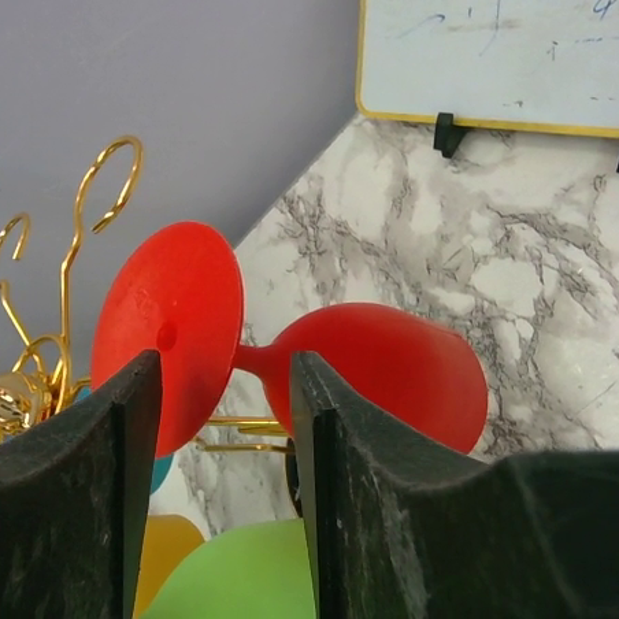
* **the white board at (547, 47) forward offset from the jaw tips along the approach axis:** 29.7 cm
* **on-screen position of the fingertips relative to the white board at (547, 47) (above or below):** Below
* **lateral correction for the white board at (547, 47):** Right
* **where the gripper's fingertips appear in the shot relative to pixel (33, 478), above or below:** Above
